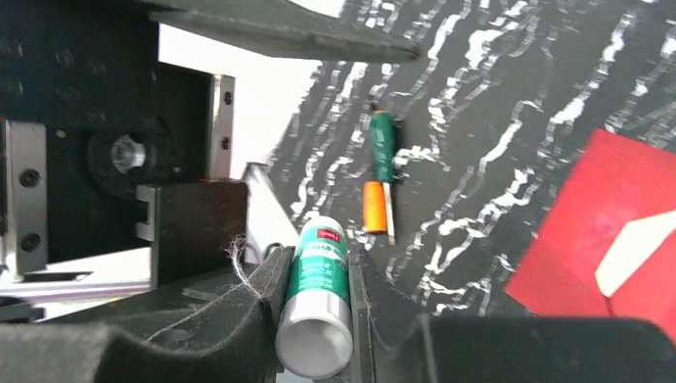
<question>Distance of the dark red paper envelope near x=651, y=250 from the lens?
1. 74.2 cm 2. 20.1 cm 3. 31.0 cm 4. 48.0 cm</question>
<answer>3.</answer>
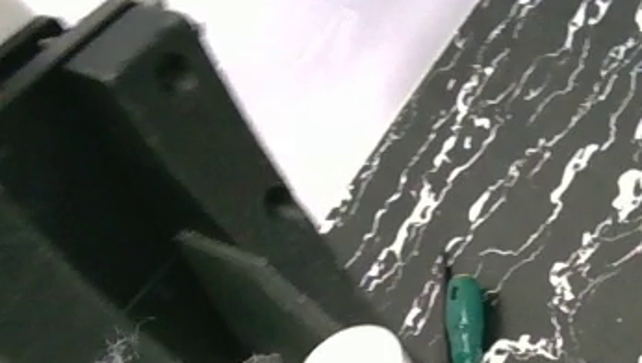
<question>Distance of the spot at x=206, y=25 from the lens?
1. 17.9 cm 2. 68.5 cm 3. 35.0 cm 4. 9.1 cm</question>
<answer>2.</answer>
